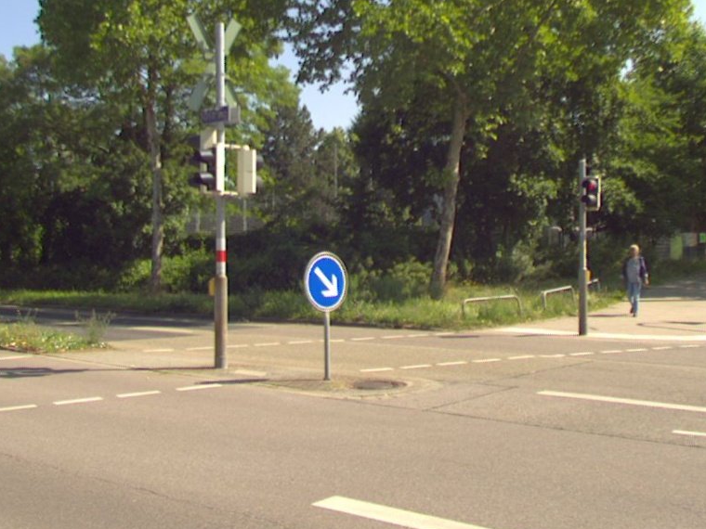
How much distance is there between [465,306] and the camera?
69.4ft

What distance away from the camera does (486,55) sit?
77.1 feet

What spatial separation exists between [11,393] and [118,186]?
23.7 metres

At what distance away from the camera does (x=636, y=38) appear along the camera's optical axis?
23971 millimetres

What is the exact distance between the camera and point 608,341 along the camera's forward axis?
55.1 feet

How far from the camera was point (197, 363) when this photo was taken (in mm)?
12174

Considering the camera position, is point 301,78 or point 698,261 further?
point 698,261

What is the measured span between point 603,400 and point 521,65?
1777 cm

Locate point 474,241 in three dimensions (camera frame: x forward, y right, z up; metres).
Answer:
(32.41, 4.13, 0.77)

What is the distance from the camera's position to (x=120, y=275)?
3262 centimetres

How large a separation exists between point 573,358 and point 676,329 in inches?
242

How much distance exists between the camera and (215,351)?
14.4m

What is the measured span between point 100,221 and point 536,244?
17.4 metres

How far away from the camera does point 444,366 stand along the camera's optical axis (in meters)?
12.2

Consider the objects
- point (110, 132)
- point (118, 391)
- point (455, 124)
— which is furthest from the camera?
point (110, 132)

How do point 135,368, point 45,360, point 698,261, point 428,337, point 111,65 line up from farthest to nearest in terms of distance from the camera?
point 698,261, point 111,65, point 428,337, point 45,360, point 135,368

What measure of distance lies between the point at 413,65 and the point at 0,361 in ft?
51.1

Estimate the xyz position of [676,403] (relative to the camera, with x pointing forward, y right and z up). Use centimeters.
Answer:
(908, 304, -127)

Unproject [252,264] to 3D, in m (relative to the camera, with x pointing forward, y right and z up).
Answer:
(31.75, -3.51, 0.02)

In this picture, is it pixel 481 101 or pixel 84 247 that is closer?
pixel 481 101

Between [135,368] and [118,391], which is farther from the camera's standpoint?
[135,368]

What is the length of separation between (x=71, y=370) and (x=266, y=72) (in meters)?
26.7

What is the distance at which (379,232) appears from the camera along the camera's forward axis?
1394 inches
